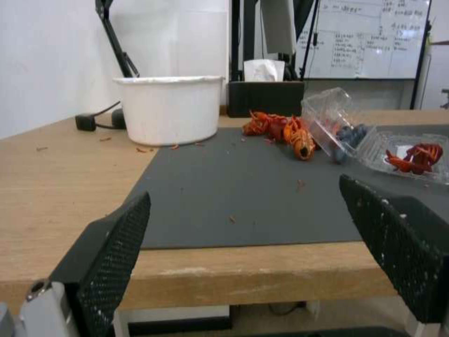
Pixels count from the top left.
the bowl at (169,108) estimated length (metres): 0.181
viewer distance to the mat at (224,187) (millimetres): 273
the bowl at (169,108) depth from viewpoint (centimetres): 39.1
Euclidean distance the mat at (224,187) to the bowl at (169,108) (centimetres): 17.8
